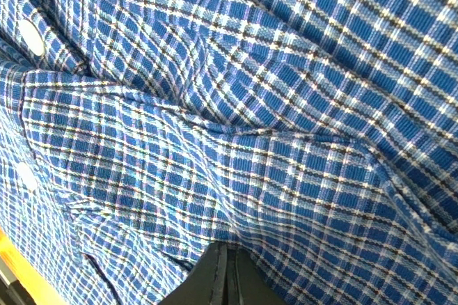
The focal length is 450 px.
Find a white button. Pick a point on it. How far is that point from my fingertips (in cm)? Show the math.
Where the fingertips would meet: at (232, 255), depth ≈ 14.9 cm
White button: at (28, 29), depth ≈ 15.4 cm
Ahead = object depth − fingertip depth = 15.4 − 14.9 = 0.5 cm
Right of the fingertips ≈ -7.1 cm
Down from the fingertips ≈ -7.7 cm
Straight-line distance = √(ahead² + right² + down²) = √(0.5² + (-7.1)² + (-7.7)²) = 10.5 cm
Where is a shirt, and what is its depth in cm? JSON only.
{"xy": [393, 118], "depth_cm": 9.4}
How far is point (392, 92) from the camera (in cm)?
9.4
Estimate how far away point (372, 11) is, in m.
0.090
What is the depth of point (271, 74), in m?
0.106
